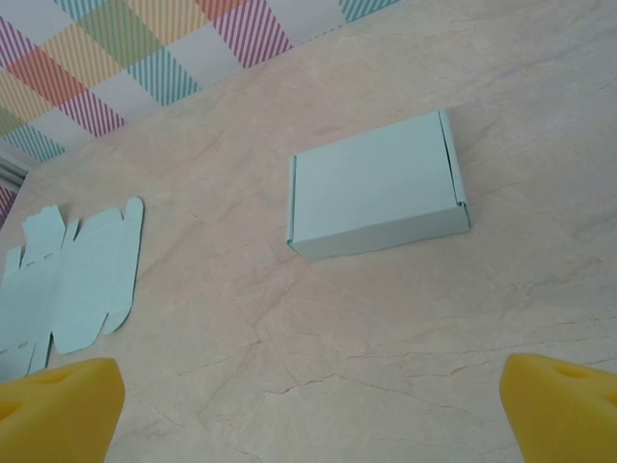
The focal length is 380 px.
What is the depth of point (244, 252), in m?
0.415
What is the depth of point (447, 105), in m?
0.379
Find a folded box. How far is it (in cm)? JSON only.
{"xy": [375, 188], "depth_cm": 32.4}
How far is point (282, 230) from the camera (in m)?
0.405
